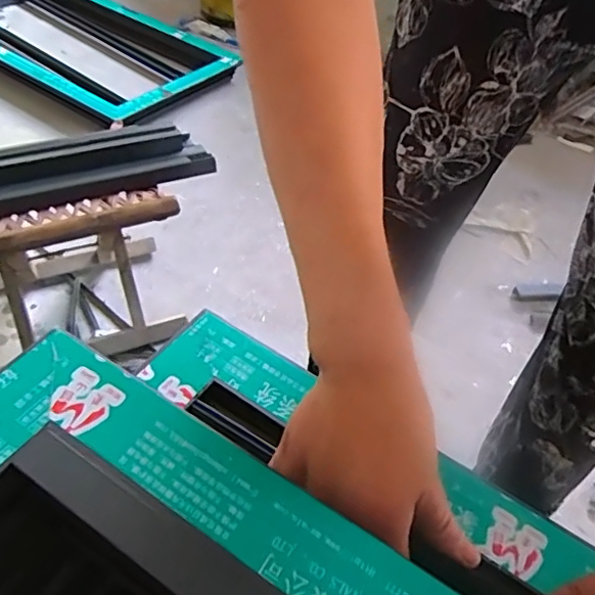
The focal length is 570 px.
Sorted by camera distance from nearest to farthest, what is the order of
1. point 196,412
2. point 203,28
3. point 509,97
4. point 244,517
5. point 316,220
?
point 244,517, point 316,220, point 196,412, point 509,97, point 203,28

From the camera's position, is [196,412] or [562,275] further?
[562,275]

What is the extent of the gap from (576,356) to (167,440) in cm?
43.7

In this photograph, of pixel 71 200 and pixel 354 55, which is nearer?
pixel 354 55

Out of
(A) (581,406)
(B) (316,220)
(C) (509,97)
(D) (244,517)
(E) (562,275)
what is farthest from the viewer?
(E) (562,275)

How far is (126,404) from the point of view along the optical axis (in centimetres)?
29.4

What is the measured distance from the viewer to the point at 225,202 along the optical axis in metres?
1.262

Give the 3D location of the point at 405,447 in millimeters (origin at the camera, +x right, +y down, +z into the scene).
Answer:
(55, 76, 295)

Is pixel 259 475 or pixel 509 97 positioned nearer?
pixel 259 475

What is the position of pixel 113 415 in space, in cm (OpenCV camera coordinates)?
(-9.1, 5.8, 28.8)

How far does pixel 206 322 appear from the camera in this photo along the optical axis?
41.8cm

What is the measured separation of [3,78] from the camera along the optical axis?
150.0 cm

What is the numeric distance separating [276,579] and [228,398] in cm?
14.8

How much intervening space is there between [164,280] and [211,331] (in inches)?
27.48

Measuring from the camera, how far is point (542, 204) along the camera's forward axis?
4.528 feet

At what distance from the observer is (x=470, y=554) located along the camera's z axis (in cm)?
31.8

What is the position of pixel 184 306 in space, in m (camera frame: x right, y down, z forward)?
(-0.204, 0.015, 1.034)

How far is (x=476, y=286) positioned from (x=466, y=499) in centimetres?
95.2

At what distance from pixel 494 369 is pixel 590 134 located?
93.7 cm

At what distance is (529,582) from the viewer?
32.2 cm

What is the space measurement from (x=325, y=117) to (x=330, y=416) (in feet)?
0.510

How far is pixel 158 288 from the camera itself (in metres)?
1.063

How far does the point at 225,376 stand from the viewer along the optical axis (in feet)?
1.278
